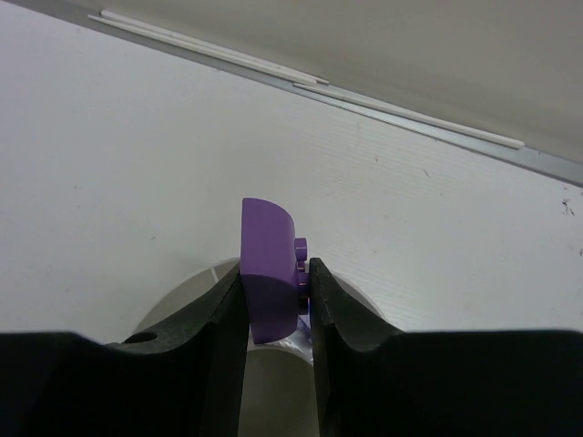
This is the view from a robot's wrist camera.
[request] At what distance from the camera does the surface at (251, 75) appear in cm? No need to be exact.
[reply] 33 cm
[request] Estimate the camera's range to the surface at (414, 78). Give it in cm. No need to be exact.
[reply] 30 cm
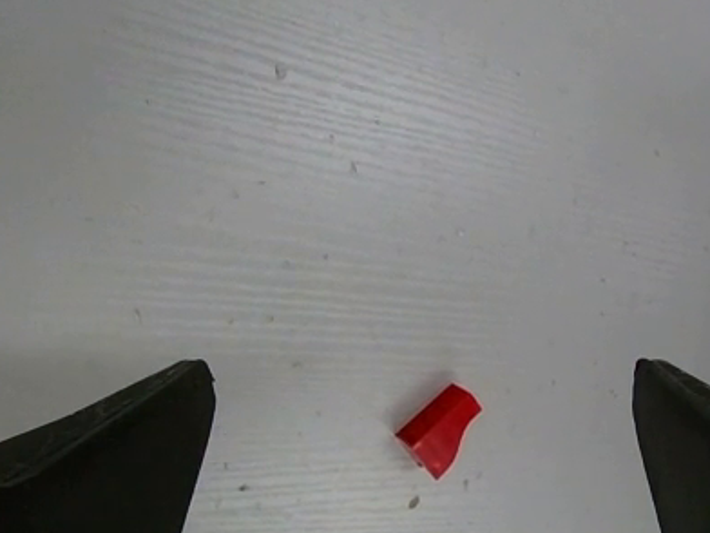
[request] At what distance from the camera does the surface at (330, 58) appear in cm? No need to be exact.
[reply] 25 cm
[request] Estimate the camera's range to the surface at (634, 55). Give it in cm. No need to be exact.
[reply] 30 cm
